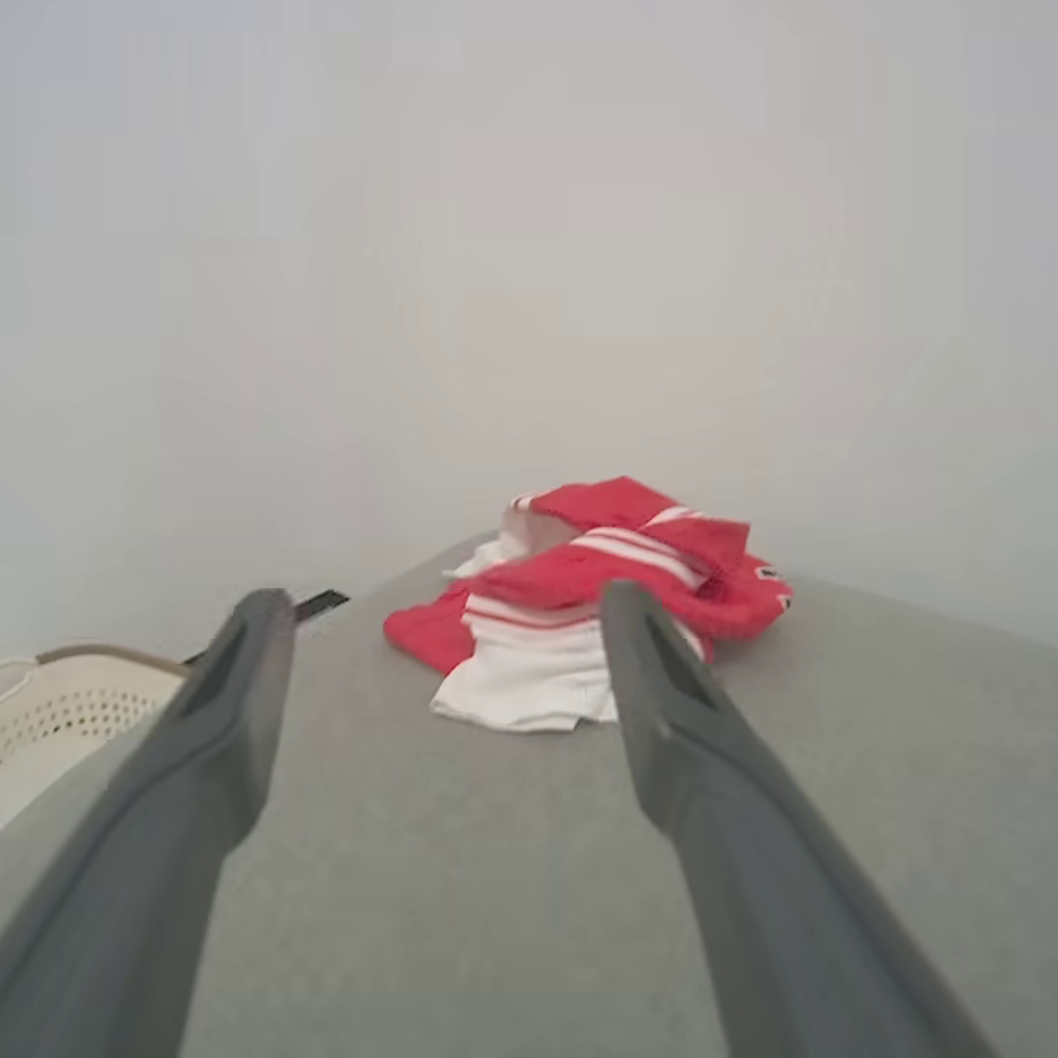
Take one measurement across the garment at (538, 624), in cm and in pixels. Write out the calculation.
True size ≈ 16.6 cm
Edge pixels: (443, 682), (714, 518)
Apparent size = sqrt((714 - 443)^2 + (682 - 518)^2) = 317 px
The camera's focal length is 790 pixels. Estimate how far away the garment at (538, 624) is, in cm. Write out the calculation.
Distance from the camera = focal length * true size / apparent size = 790 * 16.6 / 317 = 41.4 cm
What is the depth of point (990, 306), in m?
0.590
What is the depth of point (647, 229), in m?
0.710
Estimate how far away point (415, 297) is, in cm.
87.4
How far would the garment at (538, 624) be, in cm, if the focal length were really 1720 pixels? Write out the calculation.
Distance from the camera = focal length * true size / apparent size = 1720 * 16.6 / 317 = 90.1 cm
